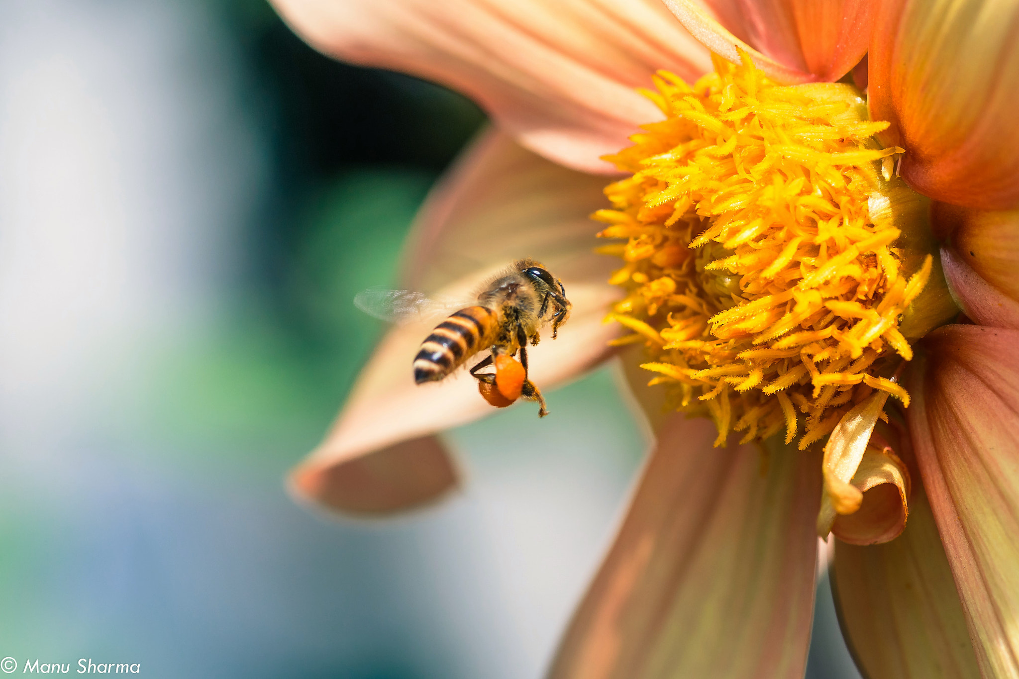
distance between the bee in flight at (489, 331) and the surface at (918, 245)	2.9 cm
distance between the surface at (690, 339) and the surface at (14, 462)	8.1 cm
depth of the bee in flight at (489, 331)	9.8 cm
closer to viewer the surface at (690, 339) vs the surface at (14, 462)	the surface at (690, 339)
the surface at (918, 245) distance from viewpoint	8.9 cm
the surface at (782, 368) distance to camera	9.1 cm
